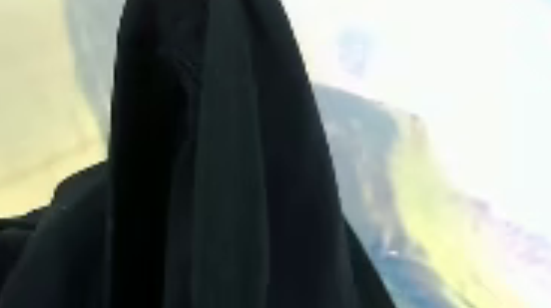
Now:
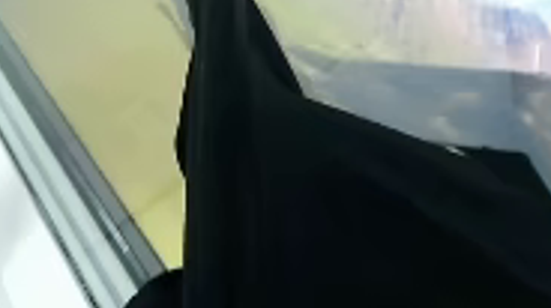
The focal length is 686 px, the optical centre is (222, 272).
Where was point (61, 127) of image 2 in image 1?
out of view
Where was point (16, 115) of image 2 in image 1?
out of view
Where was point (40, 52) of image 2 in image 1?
out of view
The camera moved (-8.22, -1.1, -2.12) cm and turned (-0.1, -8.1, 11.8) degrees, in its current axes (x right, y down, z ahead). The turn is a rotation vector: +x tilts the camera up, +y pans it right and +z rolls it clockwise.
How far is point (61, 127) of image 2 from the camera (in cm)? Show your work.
In image 1: out of view, so can't triangulate
Depth: about 76.3 cm
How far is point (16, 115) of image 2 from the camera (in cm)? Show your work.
In image 1: out of view, so can't triangulate
Depth: about 81.4 cm
